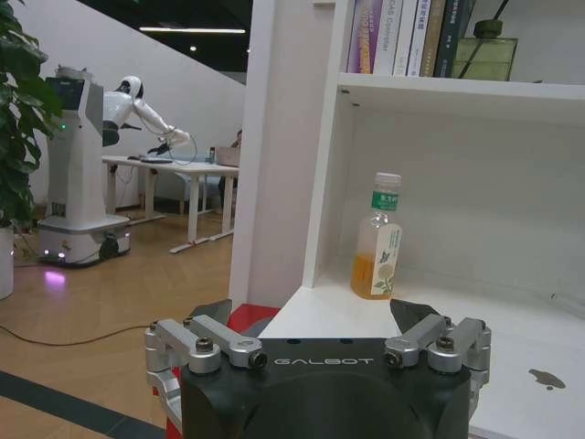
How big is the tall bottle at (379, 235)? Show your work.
True span ≈ 20.0 cm
Edge pixels: (369, 298), (389, 174)
Apparent span = √((389 - 369)² + (298 - 174)²) = 126 px
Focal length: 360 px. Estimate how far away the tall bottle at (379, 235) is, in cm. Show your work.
Depth = focal length · true span / apparent span = 360 · 20.0 / 126 = 57.1 cm
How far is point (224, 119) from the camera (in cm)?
628.2
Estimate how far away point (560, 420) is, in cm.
32.2
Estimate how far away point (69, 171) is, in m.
2.421
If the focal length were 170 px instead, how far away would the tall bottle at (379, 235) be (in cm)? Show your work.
Depth = focal length · true span / apparent span = 170 · 20.0 / 126 = 27.0 cm
